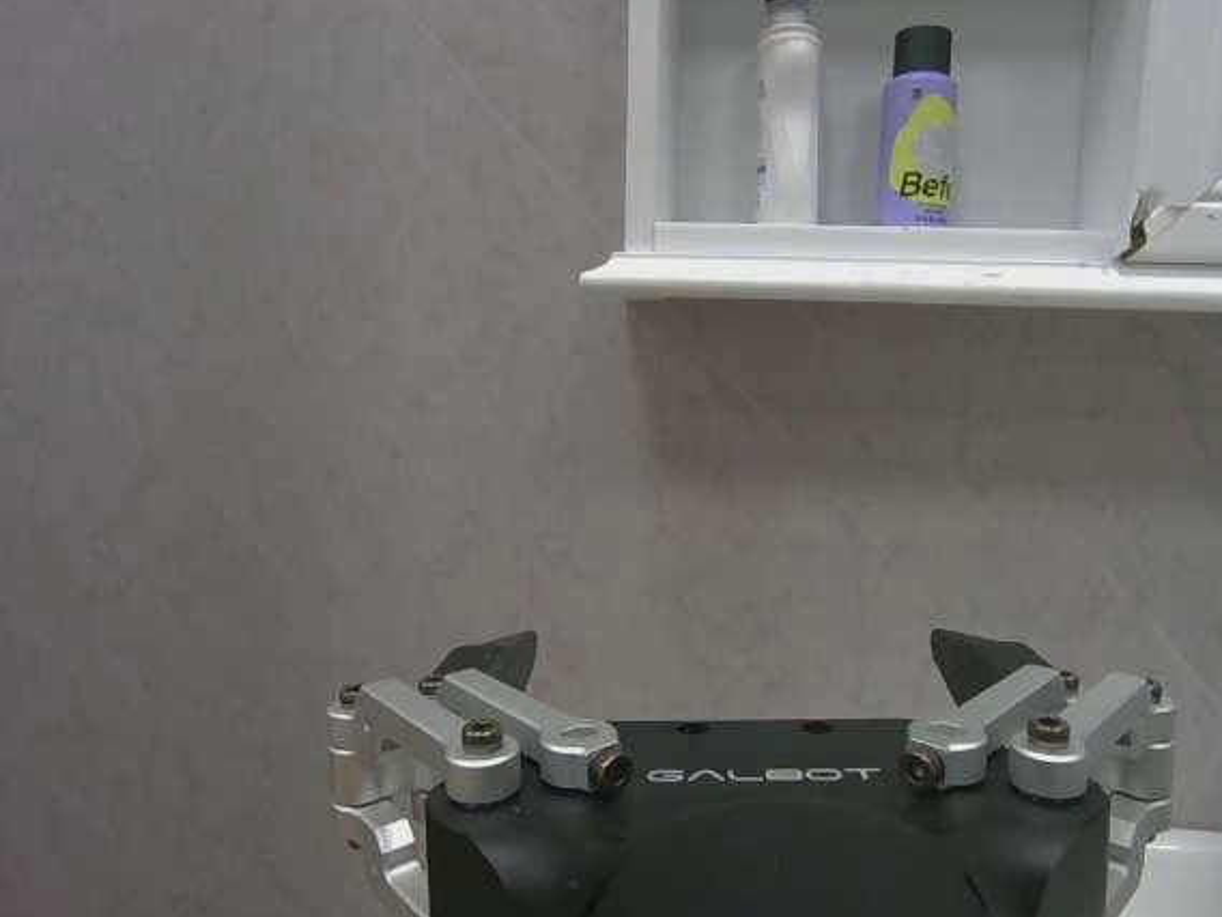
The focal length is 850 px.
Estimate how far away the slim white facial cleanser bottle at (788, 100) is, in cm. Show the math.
Physical size ≈ 3.5 cm
Endpoints: (761, 100), (819, 101)
Apparent size = √((819 - 761)² + (101 - 100)²) = 58 px
Distance = focal length × physical size / apparent size = 850 × 3.5 / 58 = 51.3 cm
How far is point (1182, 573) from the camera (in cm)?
56.7
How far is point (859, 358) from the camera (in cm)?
57.7
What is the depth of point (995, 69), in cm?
55.4
